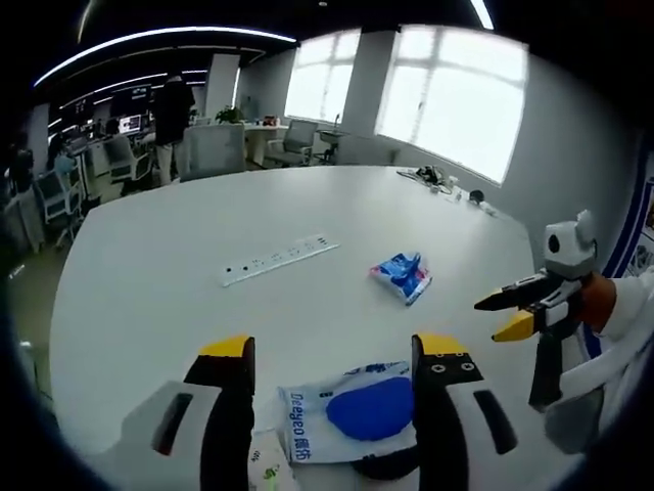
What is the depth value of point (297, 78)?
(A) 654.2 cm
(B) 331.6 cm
B
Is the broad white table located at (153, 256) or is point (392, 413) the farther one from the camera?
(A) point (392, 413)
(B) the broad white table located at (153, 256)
B
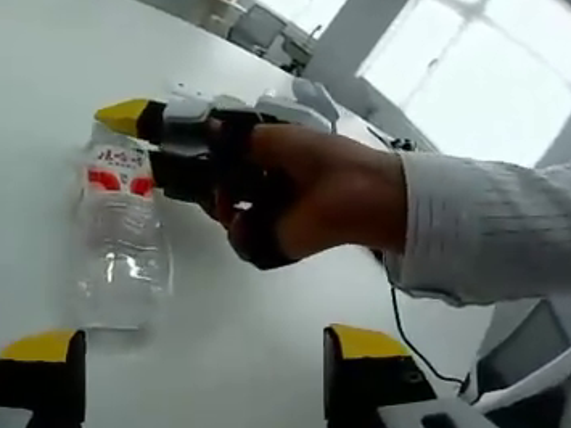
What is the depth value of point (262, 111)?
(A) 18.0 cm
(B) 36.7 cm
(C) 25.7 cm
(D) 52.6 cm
C
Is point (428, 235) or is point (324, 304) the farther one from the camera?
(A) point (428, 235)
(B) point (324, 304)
B
